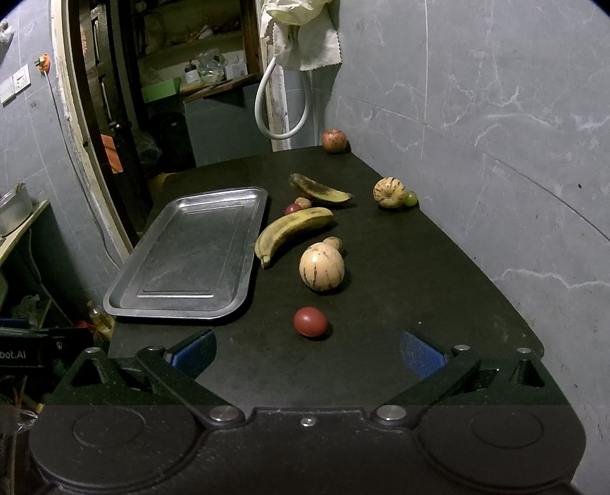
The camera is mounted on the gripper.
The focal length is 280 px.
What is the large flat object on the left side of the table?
It is a rectangular metal tray.
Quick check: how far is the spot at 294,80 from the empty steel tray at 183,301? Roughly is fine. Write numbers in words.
seventy-eight centimetres
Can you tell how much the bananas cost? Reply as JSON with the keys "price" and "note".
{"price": null, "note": "The price can't be told from the photo."}
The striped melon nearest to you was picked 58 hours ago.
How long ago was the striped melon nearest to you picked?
It was picked 58 hours ago.
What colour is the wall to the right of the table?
Grey with white veins
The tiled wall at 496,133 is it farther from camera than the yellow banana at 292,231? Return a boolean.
false
